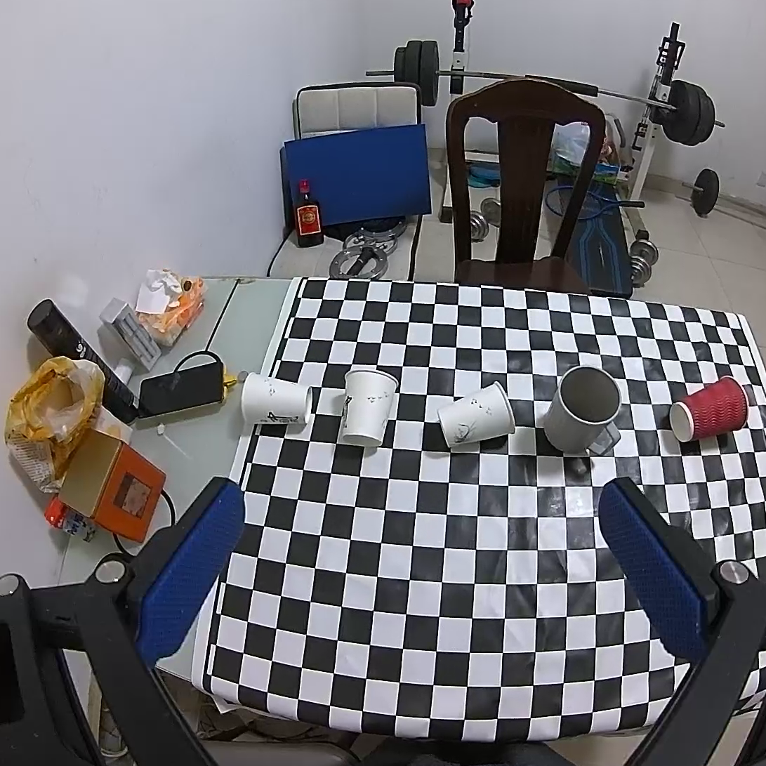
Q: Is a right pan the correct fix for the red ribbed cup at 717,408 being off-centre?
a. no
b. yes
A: b. yes
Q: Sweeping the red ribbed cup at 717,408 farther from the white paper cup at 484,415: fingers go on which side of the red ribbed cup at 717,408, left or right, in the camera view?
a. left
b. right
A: a. left
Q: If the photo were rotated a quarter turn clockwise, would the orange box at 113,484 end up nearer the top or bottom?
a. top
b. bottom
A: a. top
